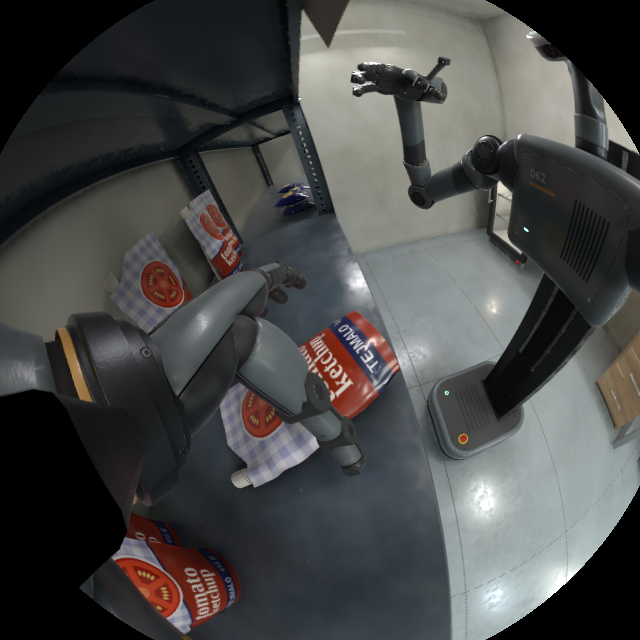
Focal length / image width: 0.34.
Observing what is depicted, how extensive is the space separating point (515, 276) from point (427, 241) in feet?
3.407

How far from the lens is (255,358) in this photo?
0.082 m

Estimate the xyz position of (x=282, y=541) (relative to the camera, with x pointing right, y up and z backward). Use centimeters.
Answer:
(-3.9, -22.9, -13.8)

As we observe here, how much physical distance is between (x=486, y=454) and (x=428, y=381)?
1.901 feet

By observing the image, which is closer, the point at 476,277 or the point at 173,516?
the point at 173,516

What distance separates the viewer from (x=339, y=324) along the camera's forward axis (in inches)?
8.97

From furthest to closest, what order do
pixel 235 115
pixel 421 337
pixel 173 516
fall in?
pixel 421 337
pixel 235 115
pixel 173 516

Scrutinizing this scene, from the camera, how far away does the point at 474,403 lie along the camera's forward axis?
0.770 m

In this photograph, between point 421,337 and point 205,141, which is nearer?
point 205,141

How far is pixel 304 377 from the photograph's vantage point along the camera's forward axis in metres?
0.096

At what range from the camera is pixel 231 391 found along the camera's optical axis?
0.922 feet

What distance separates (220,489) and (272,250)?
544 mm

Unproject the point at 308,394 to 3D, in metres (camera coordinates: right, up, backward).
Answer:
(-0.005, -0.035, -0.097)

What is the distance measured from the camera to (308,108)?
1165 mm

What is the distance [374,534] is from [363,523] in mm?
17

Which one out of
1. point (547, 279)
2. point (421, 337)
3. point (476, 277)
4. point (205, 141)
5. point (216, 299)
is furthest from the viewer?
point (476, 277)

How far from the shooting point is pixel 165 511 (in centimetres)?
16.6

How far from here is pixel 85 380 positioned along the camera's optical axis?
2.6 centimetres

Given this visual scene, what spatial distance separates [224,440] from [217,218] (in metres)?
0.554

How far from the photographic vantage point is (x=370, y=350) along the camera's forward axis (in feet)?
0.641

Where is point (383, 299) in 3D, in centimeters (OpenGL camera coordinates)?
(51.6, 16.7, -170.9)

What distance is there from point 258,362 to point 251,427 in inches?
7.06

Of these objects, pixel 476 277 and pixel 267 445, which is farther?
pixel 476 277
